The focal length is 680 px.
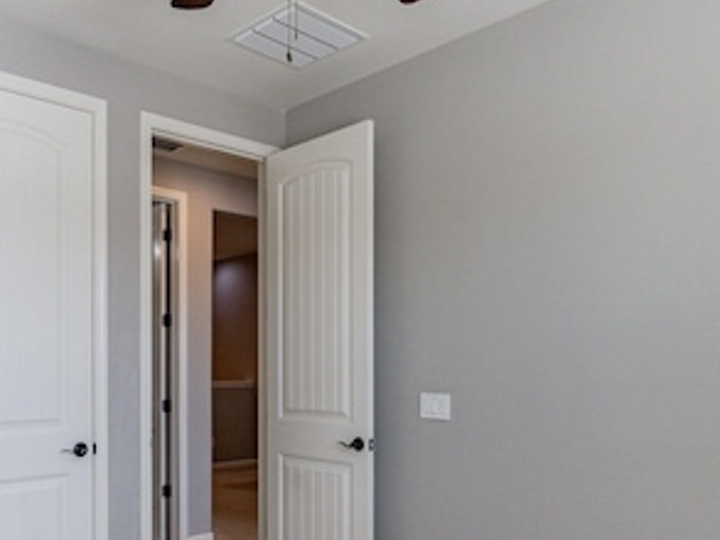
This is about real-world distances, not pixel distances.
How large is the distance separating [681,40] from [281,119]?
2.11m

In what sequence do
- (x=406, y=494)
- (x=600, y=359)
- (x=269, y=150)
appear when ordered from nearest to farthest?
(x=600, y=359) → (x=406, y=494) → (x=269, y=150)

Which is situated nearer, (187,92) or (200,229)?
(187,92)

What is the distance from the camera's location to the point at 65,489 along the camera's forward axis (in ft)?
9.18

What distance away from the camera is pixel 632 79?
8.96 feet

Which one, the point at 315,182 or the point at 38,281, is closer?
the point at 38,281

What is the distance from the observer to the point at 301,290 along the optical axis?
3542 mm

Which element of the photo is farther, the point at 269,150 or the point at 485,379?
the point at 269,150

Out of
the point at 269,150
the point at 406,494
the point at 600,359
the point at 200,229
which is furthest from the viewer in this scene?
the point at 200,229

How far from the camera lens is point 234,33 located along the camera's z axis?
306 cm

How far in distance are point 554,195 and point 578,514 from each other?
125 cm

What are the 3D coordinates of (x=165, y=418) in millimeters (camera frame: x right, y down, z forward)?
(-1402, 1070, 4678)

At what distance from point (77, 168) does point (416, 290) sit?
1.65 meters

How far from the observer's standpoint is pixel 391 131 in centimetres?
347

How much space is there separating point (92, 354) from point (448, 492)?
173cm

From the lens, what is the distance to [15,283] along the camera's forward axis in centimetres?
274

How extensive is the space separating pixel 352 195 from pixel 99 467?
1.74 metres

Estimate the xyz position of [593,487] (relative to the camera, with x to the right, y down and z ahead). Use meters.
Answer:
(0.87, 0.83, 2.62)

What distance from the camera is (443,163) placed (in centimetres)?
326

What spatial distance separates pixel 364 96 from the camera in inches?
143

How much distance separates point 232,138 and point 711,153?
2.23 metres

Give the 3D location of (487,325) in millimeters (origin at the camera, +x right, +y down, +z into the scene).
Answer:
(529, 253, 3010)

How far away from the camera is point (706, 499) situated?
2371mm
